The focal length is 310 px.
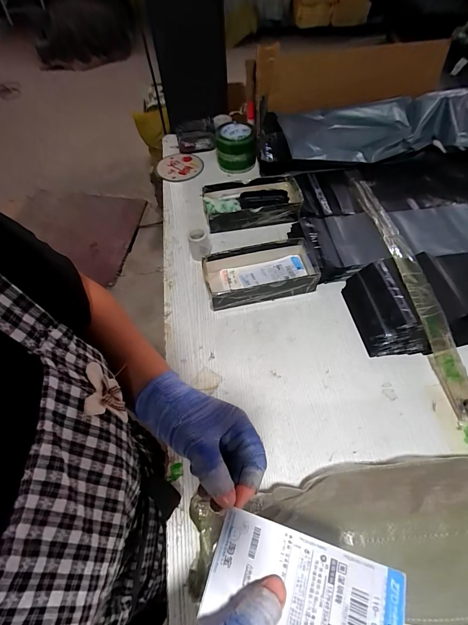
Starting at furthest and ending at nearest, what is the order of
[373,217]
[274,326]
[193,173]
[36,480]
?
1. [193,173]
2. [373,217]
3. [274,326]
4. [36,480]

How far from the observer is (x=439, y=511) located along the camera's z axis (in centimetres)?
34.7

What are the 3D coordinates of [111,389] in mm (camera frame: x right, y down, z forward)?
(-100, 63, 252)

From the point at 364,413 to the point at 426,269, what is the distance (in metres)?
0.32

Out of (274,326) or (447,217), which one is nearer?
(274,326)

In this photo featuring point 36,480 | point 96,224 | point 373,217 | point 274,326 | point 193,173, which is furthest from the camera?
point 96,224

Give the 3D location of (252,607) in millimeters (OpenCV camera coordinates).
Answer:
(12, 193, 204)

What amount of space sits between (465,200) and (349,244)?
335 millimetres

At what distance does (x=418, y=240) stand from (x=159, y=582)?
778mm

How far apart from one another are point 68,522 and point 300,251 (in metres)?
0.58

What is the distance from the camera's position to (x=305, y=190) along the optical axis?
30.29 inches

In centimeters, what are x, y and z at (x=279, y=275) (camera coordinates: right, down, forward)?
(9.4, -7.7, 64.6)

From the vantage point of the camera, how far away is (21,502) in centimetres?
17.6

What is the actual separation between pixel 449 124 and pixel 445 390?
0.75 meters

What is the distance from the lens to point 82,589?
19.5 cm

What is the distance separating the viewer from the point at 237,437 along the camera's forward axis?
0.29 m

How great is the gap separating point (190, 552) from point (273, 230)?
2.062ft

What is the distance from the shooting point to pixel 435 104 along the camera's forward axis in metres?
0.79

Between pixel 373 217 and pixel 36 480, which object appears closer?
pixel 36 480

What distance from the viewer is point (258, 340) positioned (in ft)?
1.88

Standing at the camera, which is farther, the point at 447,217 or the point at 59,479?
the point at 447,217

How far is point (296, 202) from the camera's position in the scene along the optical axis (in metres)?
0.71

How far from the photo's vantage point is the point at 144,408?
0.30 meters
